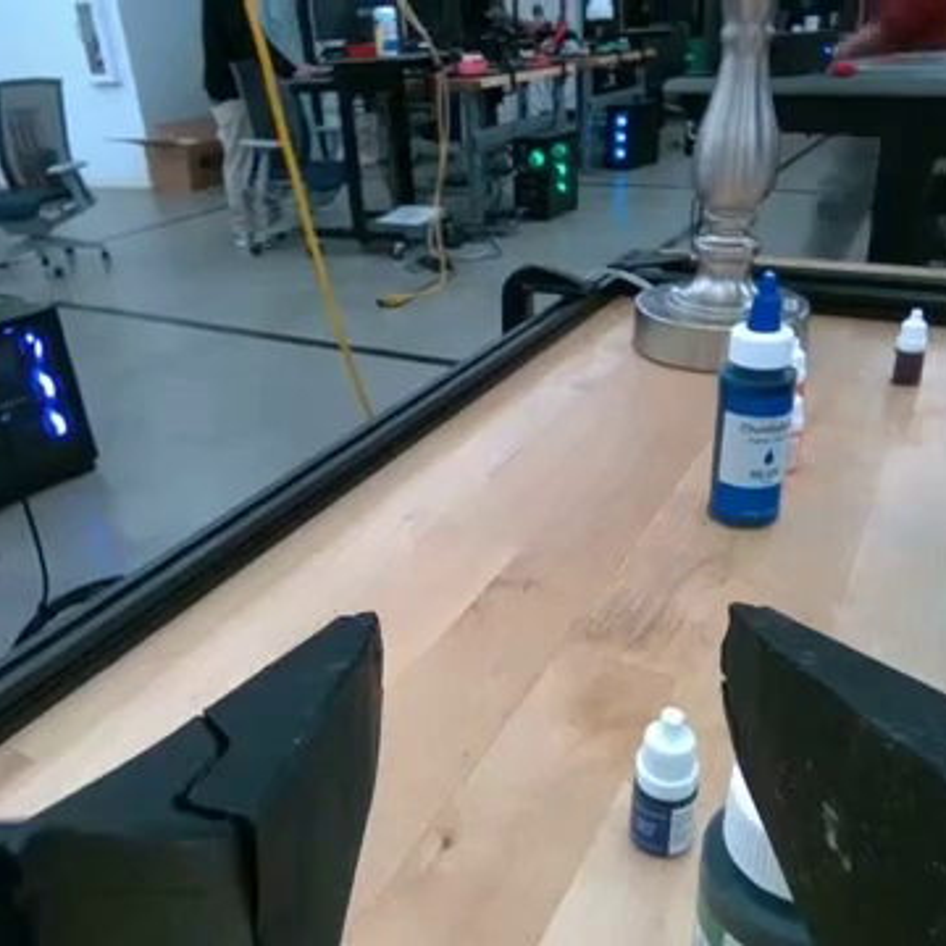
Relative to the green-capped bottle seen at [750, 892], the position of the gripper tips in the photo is higher.
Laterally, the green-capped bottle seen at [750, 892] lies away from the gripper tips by 4.2cm to the right.
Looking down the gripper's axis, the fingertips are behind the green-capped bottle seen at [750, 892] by 2.4cm.
